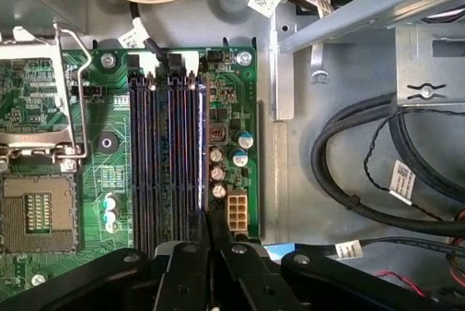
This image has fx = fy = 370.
(1) How much jaw opening does the square processor socket located at (37,204) require in mm? A rough figure will do.
Solution: 40 mm
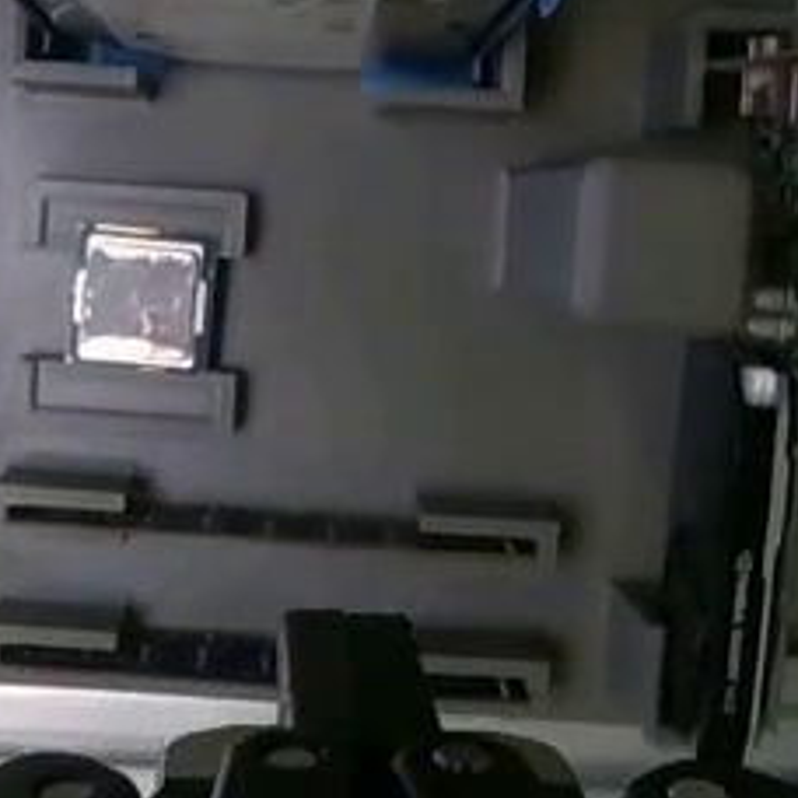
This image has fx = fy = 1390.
(2) How much jaw opening does the processor chip located at (145,285) require in mm? A rough figure will do.
Solution: 34 mm
